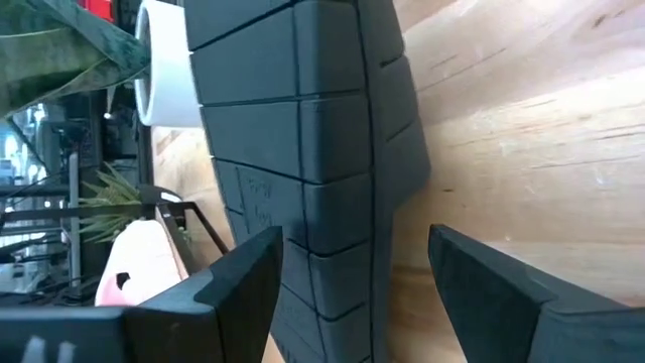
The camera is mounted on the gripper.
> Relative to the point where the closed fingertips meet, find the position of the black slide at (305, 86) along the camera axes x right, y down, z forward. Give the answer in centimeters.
(-1.7, -4.5, -2.1)
